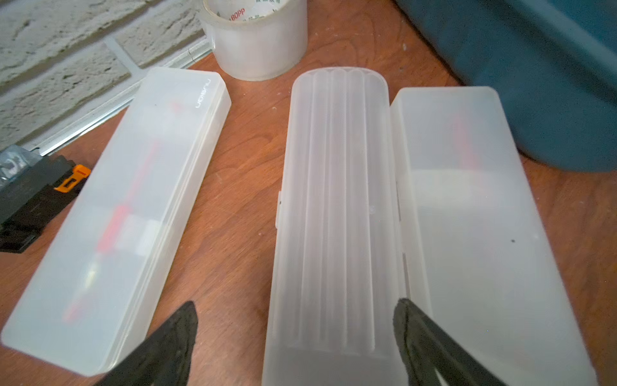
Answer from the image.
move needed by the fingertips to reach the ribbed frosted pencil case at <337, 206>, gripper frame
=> To bring the fingertips to the ribbed frosted pencil case at <337, 206>, the gripper must move 25mm right, 14mm up and 61mm forward.
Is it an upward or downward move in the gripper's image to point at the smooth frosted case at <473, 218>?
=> In the camera picture, the jaws need to travel toward the smooth frosted case at <473, 218> by going up.
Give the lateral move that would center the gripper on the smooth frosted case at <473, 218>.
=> Compared with the fingertips, the smooth frosted case at <473, 218> sits off to the side by 107mm right.
